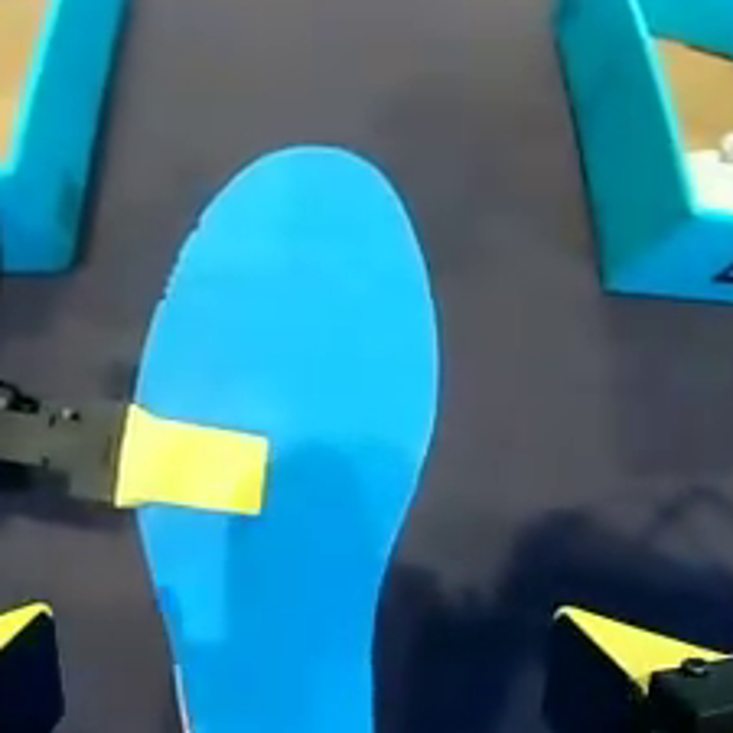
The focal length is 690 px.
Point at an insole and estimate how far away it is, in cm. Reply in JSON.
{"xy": [278, 516], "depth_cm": 18.9}
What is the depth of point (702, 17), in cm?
53.1
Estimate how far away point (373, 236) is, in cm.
21.1
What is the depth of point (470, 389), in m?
0.479
